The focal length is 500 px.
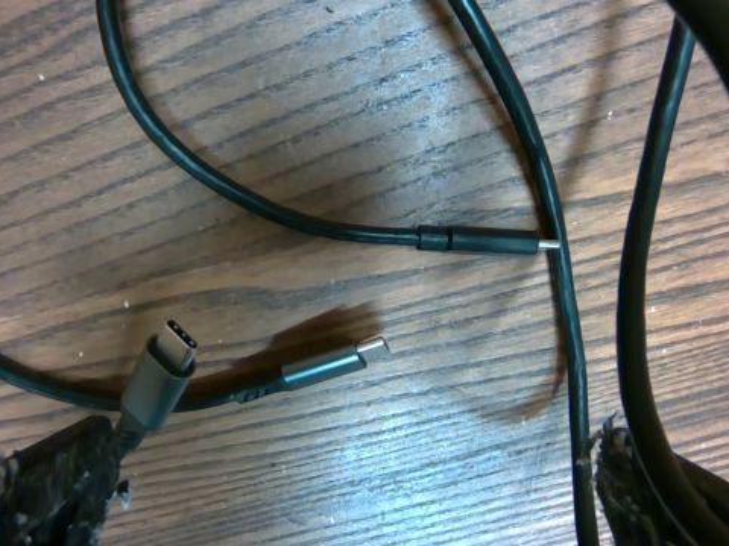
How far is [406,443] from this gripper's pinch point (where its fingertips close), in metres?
0.054

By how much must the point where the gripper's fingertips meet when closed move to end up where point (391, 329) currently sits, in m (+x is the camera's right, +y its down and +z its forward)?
(0.008, -0.018, 0.041)

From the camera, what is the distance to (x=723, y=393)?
0.147 meters

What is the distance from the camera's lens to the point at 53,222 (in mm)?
125

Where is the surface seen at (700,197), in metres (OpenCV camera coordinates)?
(0.091, -0.020, 0.132)

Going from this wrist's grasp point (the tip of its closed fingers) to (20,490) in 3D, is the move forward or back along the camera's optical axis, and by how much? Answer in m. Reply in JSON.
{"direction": "back", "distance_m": 0.025}

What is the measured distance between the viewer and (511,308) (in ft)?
0.449

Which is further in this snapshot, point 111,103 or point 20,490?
point 111,103

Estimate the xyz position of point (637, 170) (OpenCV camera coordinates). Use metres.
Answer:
(0.072, -0.027, 0.130)

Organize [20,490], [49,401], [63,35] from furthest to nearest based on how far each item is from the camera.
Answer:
[49,401], [63,35], [20,490]

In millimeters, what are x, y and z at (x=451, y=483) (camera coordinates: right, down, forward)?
(27, 64, 149)

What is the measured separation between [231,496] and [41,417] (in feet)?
0.190

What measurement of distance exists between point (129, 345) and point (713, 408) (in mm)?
171

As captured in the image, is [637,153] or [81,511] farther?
[637,153]

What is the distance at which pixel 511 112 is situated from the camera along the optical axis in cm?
12.3

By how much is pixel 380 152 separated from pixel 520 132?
3.5 cm

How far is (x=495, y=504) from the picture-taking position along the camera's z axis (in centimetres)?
15.2

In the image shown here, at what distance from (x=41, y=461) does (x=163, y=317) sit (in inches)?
2.41

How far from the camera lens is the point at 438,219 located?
13.0 centimetres

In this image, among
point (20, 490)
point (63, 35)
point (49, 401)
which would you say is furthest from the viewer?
point (49, 401)

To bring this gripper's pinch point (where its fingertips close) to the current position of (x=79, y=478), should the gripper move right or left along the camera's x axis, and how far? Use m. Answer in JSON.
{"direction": "left", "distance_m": 0.048}

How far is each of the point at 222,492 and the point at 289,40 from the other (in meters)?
0.127

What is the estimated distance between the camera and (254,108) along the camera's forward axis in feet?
0.398

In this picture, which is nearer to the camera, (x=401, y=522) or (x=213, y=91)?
(x=213, y=91)

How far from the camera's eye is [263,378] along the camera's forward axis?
0.136m

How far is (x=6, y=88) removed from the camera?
0.118m

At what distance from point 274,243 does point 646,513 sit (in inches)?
3.85
